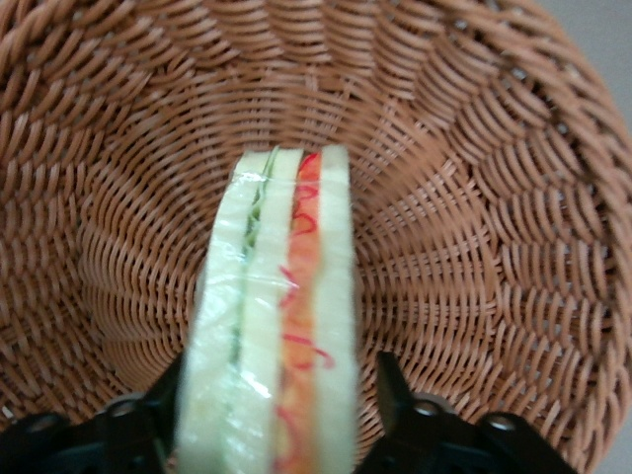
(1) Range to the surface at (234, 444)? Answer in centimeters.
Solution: 9.9cm
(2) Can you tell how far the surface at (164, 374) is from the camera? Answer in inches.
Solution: 5.2in
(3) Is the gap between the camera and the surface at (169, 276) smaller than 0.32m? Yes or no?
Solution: yes
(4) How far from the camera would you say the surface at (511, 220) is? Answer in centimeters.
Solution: 16.3cm
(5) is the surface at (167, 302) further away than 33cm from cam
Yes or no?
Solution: no
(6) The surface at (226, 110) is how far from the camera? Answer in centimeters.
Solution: 17.5cm
